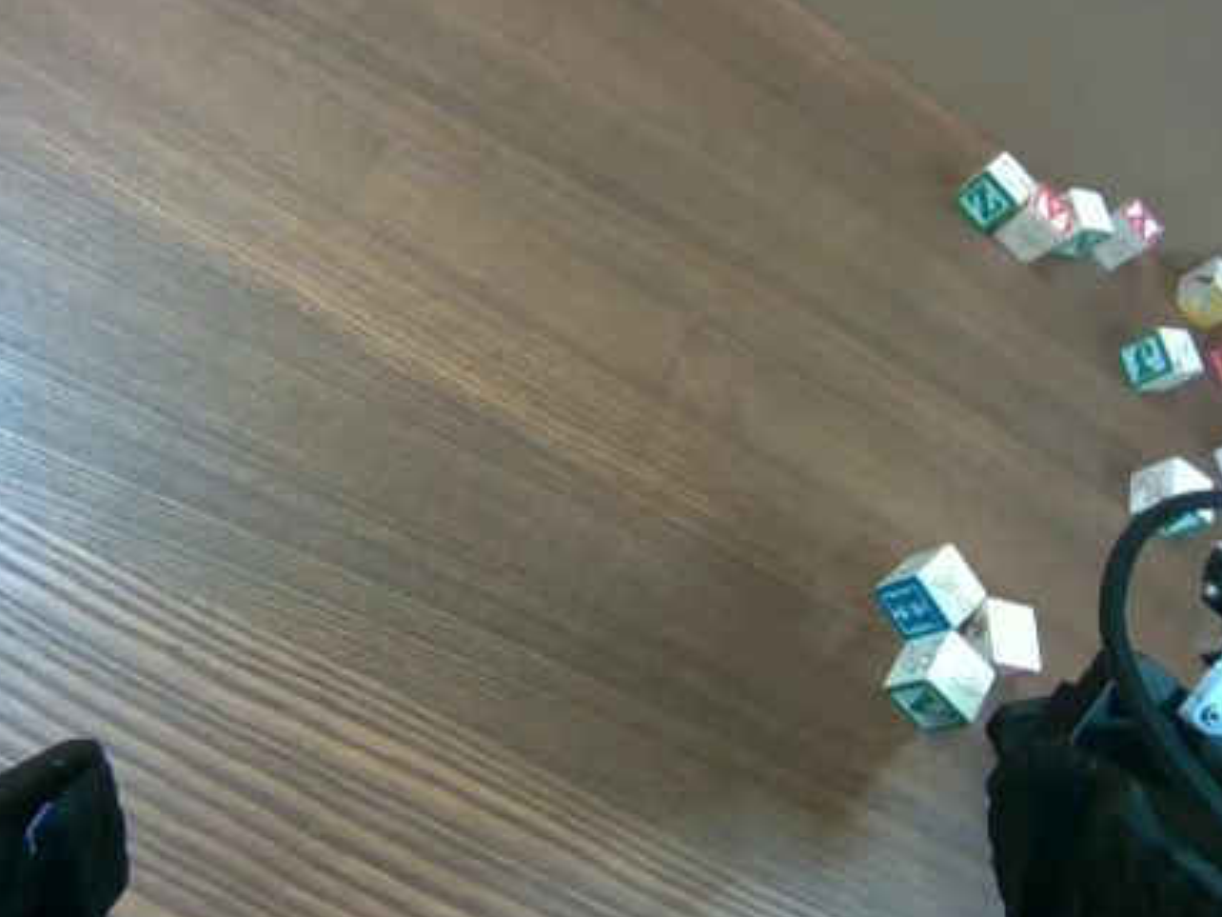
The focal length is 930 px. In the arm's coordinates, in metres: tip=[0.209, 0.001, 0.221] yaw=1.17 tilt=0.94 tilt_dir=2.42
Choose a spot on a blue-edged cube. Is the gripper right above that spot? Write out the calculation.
Blue-edged cube: at (929, 592)
Where the gripper would land: (276, 840)
Gap right in the picture ≈ 0.258 m
Gap up in the picture ≈ 0.105 m
Picture right, in the arm's axes = (cos(yaw), sin(yaw)) = (cos(1.17), sin(1.17)) = (0.390, 0.921)
Picture up, in the arm's axes = (-sin(yaw), cos(yaw)) = (-0.921, 0.390)
Move = gap right * picture right + gap up * picture up = 0.258 * (0.390, 0.921) + 0.105 * (-0.921, 0.390) = (0.004, 0.279) m
Target = tip + move = (0.209, 0.001) + (0.004, 0.279) = (0.213, 0.280) m
Distance to move = sqrt(0.004^2 + 0.279^2) = 0.279 m
Lined up (within 0.02 m)? 0.279 >= 0.02, so no
